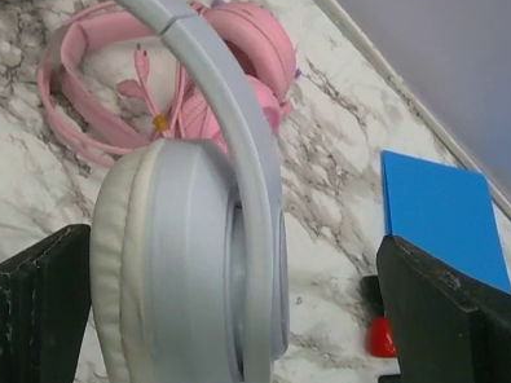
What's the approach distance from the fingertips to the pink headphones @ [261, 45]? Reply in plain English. Measured along the approach axis, the fingertips are short of the pink headphones @ [261, 45] by 282 mm.
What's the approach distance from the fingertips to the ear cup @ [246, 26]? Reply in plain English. Measured along the approach axis, the fingertips are short of the ear cup @ [246, 26] by 296 mm.
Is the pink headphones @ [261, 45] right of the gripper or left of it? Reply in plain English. Relative to my fingers, the pink headphones @ [261, 45] is on my right.
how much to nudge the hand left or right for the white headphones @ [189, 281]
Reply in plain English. The left/right displacement of the white headphones @ [189, 281] relative to the tool tip is 9 mm to the left.
